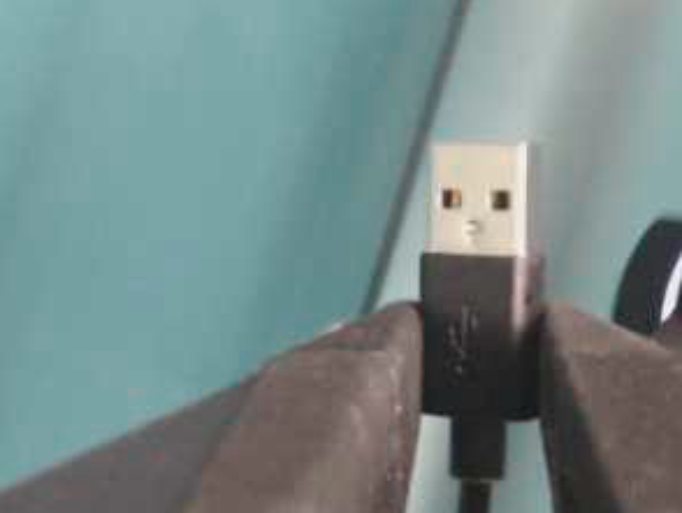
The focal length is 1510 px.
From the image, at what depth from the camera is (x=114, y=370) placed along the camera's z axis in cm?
42.1

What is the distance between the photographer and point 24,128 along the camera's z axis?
1.195 feet

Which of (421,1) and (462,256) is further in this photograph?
(421,1)

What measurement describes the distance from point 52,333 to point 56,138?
0.052 metres

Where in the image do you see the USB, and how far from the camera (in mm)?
(481, 254), 160 mm

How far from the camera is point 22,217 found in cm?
37.1

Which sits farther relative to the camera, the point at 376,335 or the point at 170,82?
the point at 170,82

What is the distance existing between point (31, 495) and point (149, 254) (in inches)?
12.79

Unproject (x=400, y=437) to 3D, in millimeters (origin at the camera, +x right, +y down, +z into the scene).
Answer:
(6, 17, 144)

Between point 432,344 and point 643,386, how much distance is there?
4.4cm

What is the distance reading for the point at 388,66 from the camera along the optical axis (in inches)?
20.32

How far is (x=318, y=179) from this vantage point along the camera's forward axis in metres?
0.492

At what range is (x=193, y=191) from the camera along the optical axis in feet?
1.417

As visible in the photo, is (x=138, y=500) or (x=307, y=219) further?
(x=307, y=219)

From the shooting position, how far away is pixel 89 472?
103 mm

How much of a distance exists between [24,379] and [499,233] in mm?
250

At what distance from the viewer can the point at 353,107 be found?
0.501 meters

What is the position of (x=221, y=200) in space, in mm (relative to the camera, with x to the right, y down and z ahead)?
(-34, -16, 446)
